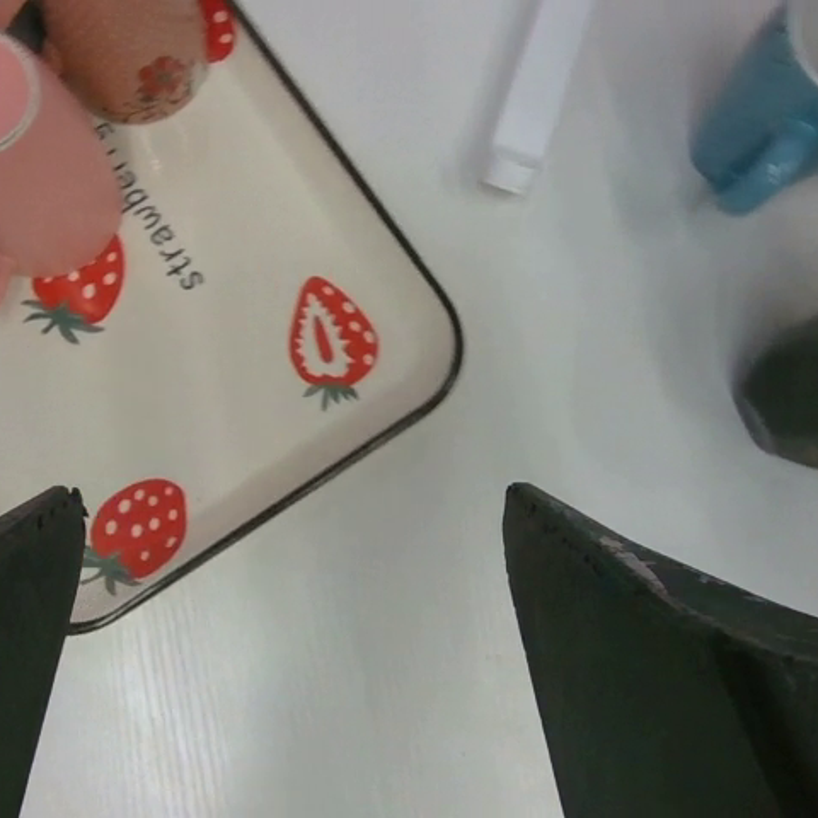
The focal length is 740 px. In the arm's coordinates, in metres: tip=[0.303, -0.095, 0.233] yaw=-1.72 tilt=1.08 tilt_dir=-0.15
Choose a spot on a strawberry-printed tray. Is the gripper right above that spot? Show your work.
Strawberry-printed tray: pixel (184, 375)
Going straight down, the gripper lands at: (288, 536)
Gap right in the image: about -0.052 m
Gap up in the image: about 0.080 m
Image right, in the arm's axes = (cos(yaw), sin(yaw)) = (cos(-1.72), sin(-1.72)) = (-0.149, -0.989)
Image up, in the arm's axes = (-sin(yaw), cos(yaw)) = (0.989, -0.149)
Move = gap right * image right + gap up * image up = -0.052 * (-0.149, -0.989) + 0.080 * (0.989, -0.149) = (0.087, 0.040) m
New position = tip + move = (0.303, -0.095) + (0.087, 0.040) = (0.390, -0.055) m
Length of the move = sqrt(0.087^2 + 0.040^2) = 0.096 m
Lined up (within 0.02 m)? 0.096 >= 0.02, so no
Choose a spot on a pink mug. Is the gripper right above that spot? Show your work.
Pink mug: pixel (9, 157)
Going straight down, the gripper lands at: (288, 536)
Gap right in the image: about -0.111 m
Gap up in the image: about 0.144 m
Image right, in the arm's axes = (cos(yaw), sin(yaw)) = (cos(-1.72), sin(-1.72)) = (-0.149, -0.989)
Image up, in the arm's axes = (-sin(yaw), cos(yaw)) = (0.989, -0.149)
Move = gap right * image right + gap up * image up = -0.111 * (-0.149, -0.989) + 0.144 * (0.989, -0.149) = (0.159, 0.088) m
New position = tip + move = (0.303, -0.095) + (0.159, 0.088) = (0.462, -0.007) m
Length of the move = sqrt(0.159^2 + 0.088^2) = 0.182 m
Lined up (within 0.02 m)? 0.182 >= 0.02, so no
